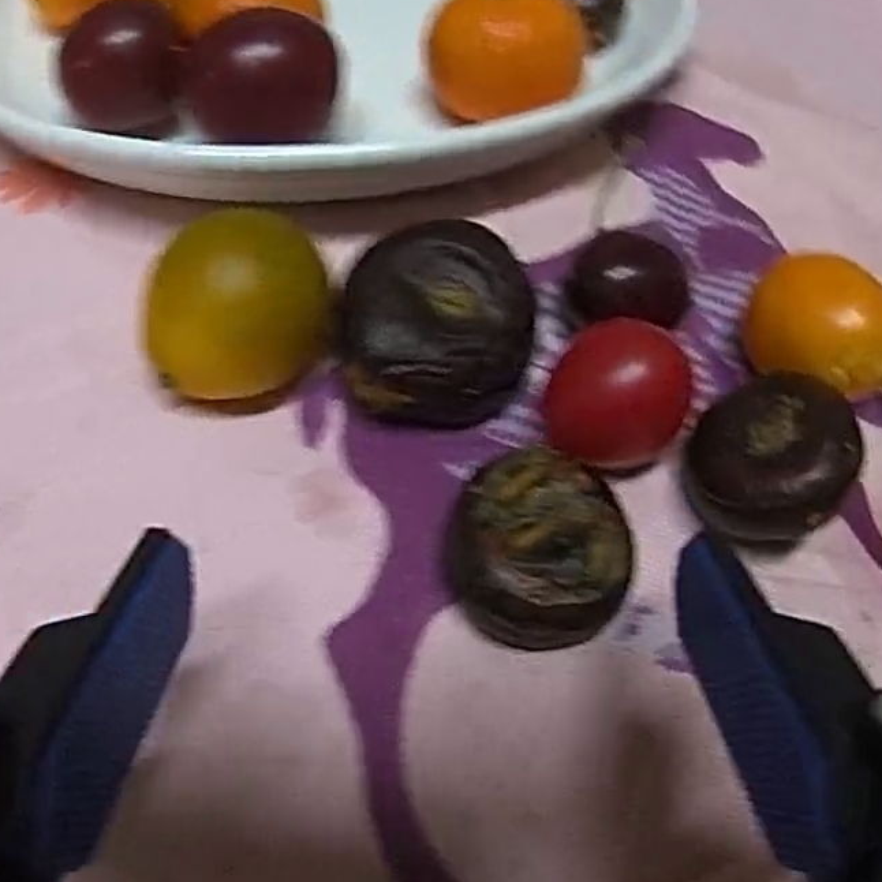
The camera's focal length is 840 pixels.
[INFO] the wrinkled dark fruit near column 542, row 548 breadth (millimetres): 33
